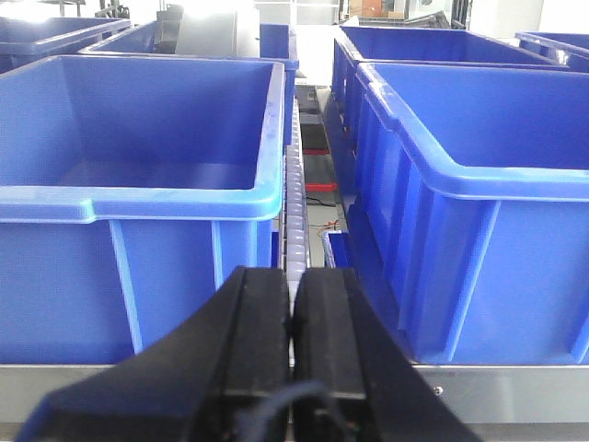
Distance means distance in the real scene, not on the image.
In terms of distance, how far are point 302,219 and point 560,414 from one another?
0.361 metres

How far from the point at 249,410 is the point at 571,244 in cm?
30.9

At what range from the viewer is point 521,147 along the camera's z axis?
25.91 inches

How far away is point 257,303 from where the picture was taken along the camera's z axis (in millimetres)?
96

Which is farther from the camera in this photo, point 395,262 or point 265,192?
point 395,262

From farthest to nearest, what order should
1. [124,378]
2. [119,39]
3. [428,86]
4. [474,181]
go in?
[119,39] > [428,86] > [474,181] > [124,378]

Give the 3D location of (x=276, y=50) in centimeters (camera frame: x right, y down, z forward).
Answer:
(-1.9, -37.2, 113.1)

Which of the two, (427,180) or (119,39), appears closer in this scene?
(427,180)

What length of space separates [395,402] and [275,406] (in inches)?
0.74

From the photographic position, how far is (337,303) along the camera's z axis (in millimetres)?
96

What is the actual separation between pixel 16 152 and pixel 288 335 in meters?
0.560

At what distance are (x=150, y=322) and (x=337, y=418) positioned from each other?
11.79 inches

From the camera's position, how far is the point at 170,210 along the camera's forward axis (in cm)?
27.5

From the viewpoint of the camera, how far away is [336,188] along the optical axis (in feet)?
2.266

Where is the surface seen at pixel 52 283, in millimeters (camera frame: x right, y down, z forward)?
(-160, 57, 318)

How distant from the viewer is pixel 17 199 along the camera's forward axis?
27.0cm

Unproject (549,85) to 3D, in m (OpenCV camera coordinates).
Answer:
(0.362, -0.157, 0.626)

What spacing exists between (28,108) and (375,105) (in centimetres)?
43.6

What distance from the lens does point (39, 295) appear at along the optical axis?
1.079 feet

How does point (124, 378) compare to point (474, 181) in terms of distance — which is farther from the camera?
point (474, 181)

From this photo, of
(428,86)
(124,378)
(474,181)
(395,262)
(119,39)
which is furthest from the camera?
(119,39)

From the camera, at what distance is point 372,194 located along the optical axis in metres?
0.526

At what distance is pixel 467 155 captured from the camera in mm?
661
